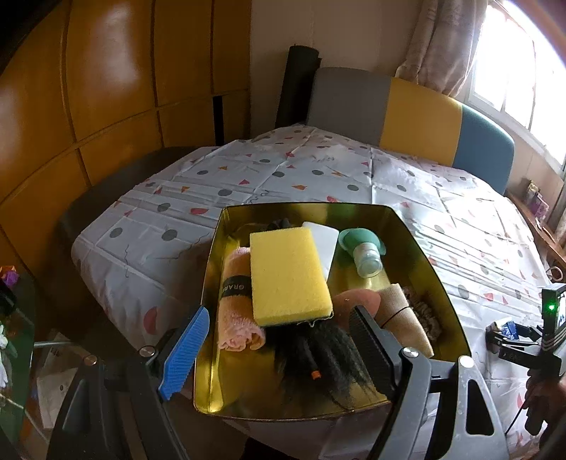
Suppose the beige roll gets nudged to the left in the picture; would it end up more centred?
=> Yes.
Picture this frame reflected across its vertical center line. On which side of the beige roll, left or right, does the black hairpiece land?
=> Right.
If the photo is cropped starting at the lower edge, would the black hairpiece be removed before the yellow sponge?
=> Yes.
